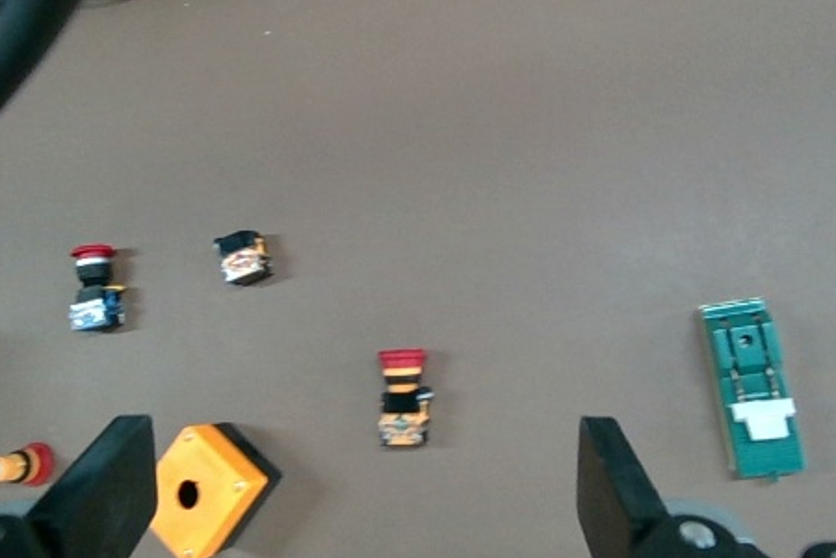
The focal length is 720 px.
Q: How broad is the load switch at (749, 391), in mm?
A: ~46 millimeters.
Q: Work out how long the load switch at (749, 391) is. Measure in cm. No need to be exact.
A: ~12 centimeters.
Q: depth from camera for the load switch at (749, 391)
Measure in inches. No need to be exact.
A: ~20 inches.
